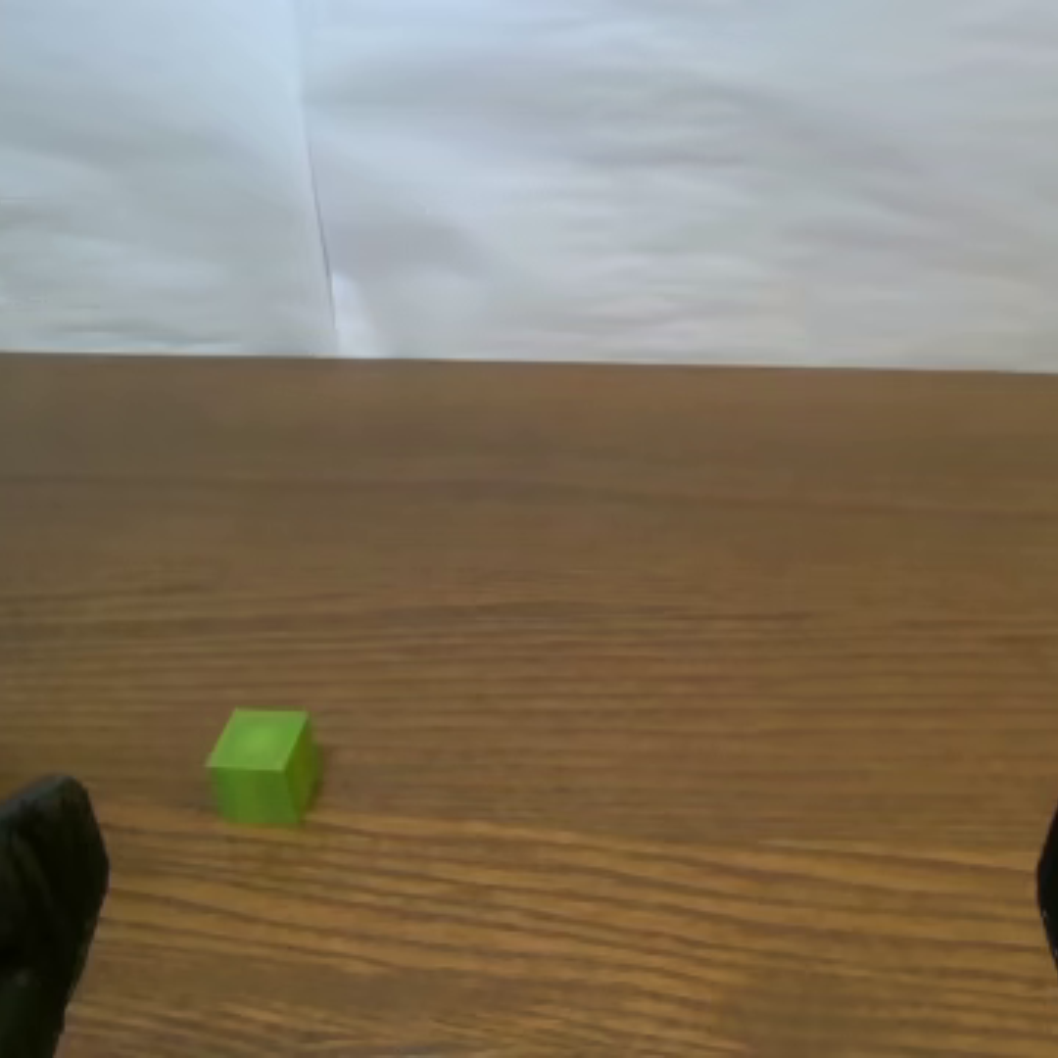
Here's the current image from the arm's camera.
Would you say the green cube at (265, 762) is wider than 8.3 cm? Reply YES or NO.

NO.

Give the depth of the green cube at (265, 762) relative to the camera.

Maybe 30.6 cm.

